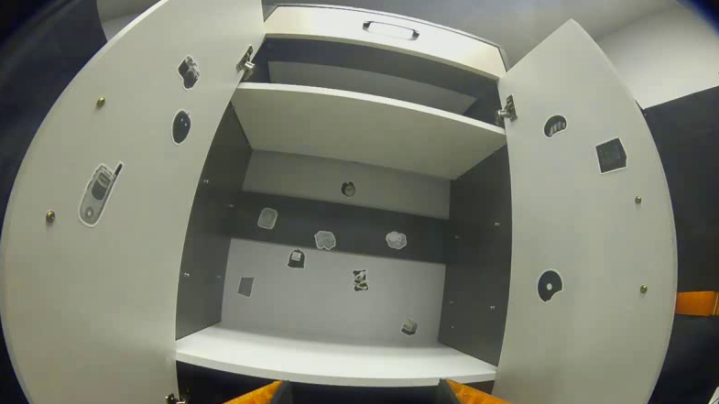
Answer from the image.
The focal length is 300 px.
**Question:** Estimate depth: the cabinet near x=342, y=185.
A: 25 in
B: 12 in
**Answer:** A

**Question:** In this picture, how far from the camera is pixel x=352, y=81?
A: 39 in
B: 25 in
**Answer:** B

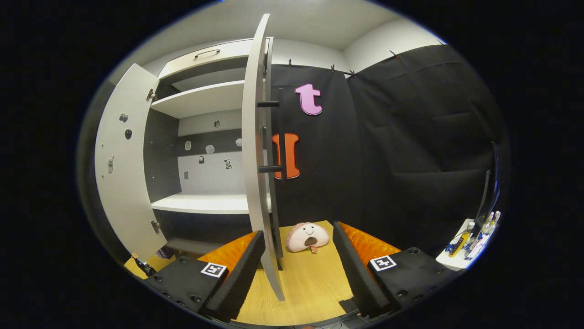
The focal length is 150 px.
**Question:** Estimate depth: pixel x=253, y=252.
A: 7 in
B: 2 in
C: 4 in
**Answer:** C

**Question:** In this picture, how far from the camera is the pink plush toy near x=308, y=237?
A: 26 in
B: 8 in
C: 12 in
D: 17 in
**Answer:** A

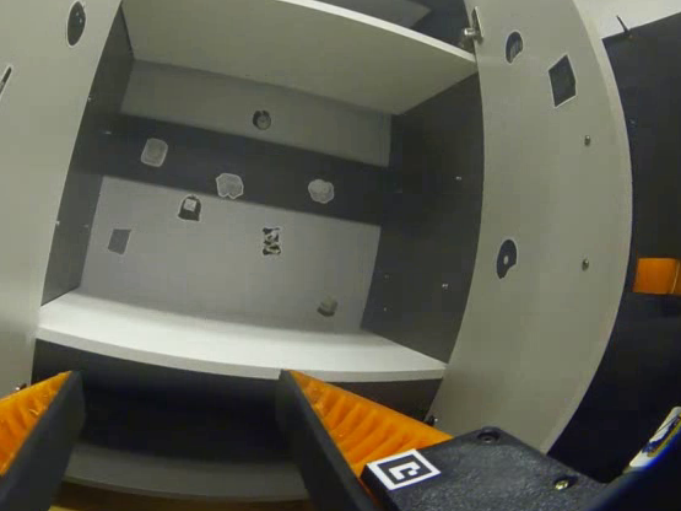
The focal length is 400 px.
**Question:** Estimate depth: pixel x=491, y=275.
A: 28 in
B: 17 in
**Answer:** B

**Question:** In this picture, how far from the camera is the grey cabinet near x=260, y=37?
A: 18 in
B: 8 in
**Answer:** A

